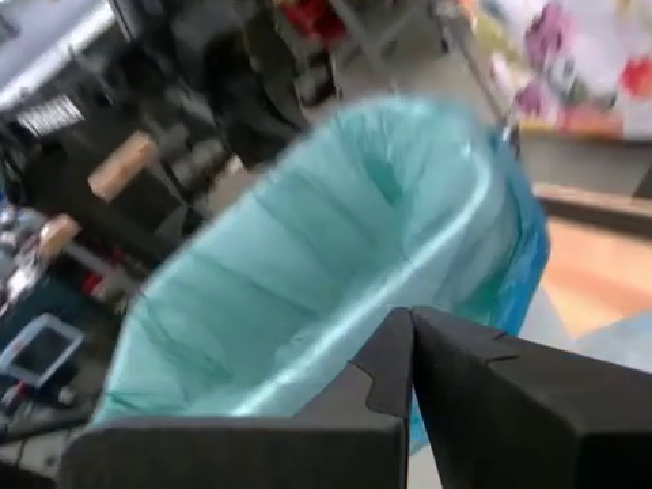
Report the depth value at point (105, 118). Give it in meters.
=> Approx. 0.450 meters.
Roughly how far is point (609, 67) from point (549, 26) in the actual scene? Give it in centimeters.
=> Approx. 20.9 centimeters.
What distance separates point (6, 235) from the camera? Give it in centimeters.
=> Approx. 246.5 centimeters.
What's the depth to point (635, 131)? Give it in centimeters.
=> Approx. 127.6 centimeters.
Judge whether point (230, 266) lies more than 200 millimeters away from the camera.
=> Yes.
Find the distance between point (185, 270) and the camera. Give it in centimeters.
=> Approx. 31.2 centimeters.
